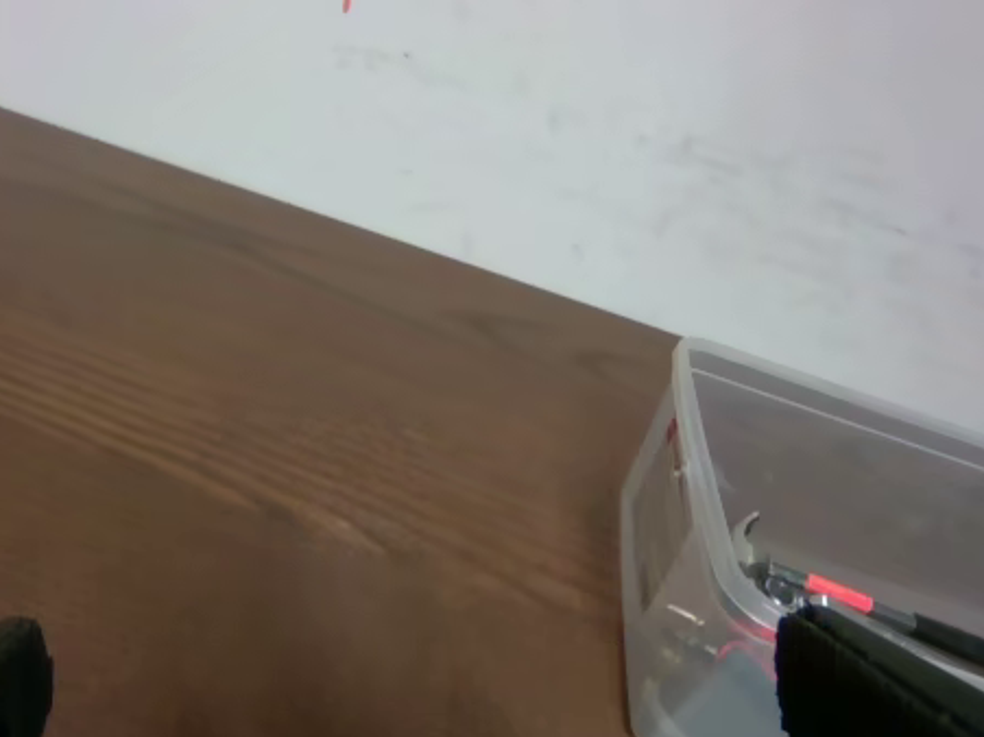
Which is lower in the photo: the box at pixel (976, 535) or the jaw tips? The jaw tips.
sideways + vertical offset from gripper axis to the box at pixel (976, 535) 12 in right, 7 in down.
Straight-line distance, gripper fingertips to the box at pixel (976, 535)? Roughly 17 in.
